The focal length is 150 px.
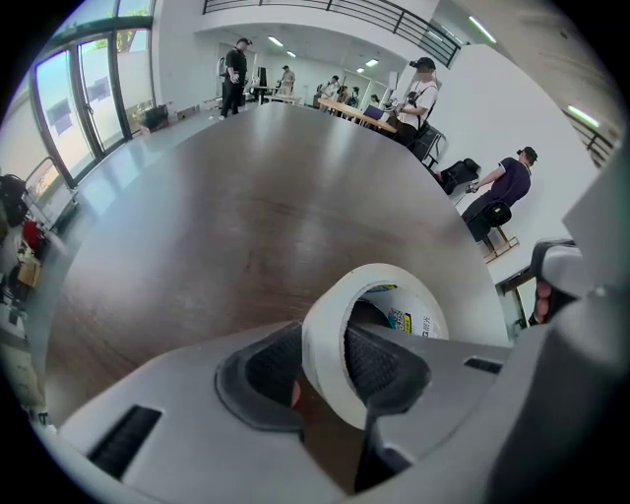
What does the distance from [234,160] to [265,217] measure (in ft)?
0.50

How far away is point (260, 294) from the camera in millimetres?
132

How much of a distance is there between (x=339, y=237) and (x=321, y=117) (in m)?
0.68

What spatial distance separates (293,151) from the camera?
11.31 inches

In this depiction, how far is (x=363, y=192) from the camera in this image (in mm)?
269

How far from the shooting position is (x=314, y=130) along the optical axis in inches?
15.86

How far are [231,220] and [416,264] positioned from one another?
27.1 centimetres

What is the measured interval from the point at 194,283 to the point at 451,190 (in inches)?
116.40

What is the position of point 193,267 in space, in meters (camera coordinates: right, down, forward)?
(-0.125, 0.018, 0.124)

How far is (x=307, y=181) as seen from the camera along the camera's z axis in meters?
0.24

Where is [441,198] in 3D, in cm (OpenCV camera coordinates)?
(43.1, -17.7, 41.5)

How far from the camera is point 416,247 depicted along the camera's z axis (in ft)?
0.76

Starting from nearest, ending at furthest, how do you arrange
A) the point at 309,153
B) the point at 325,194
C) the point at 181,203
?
the point at 181,203
the point at 325,194
the point at 309,153

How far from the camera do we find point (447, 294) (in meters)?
0.20

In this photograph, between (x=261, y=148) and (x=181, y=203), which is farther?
(x=261, y=148)

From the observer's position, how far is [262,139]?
0.29 metres

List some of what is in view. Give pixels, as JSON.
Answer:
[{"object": "tape", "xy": [330, 346]}]

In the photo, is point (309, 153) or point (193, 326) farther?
point (309, 153)
